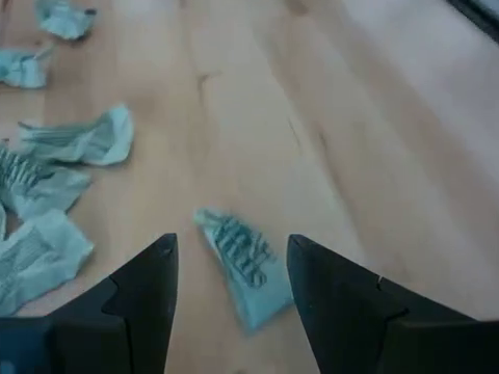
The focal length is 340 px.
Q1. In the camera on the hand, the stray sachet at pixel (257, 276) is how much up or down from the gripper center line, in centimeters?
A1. down: 1.5 cm

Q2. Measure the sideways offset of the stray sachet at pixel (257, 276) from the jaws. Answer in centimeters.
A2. right: 0.9 cm

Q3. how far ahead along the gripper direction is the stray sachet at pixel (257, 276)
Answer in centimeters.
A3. 0.6 cm

